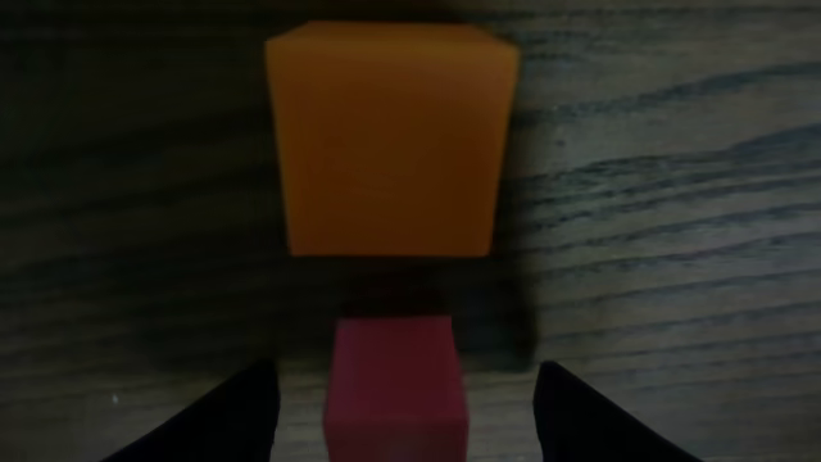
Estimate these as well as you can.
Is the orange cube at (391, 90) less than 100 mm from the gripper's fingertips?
Yep

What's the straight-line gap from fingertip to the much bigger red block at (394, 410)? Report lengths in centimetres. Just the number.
2.6

